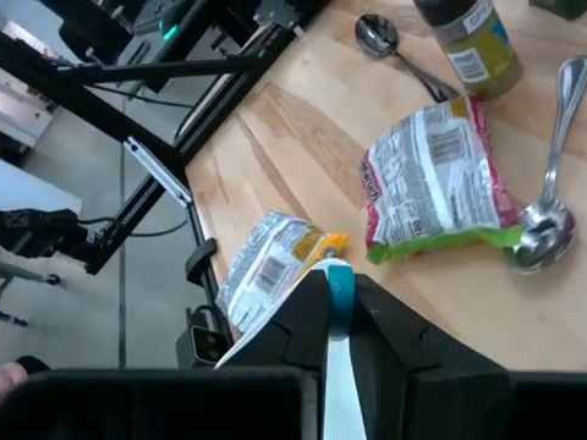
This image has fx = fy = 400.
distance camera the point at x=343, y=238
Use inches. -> About 13.8in.
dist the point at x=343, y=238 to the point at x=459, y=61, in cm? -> About 17.0cm.
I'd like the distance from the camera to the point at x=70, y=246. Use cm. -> About 73.8cm.
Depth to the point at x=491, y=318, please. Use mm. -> About 249mm.
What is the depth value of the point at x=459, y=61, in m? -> About 0.307m.
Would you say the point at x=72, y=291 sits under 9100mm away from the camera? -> Yep.
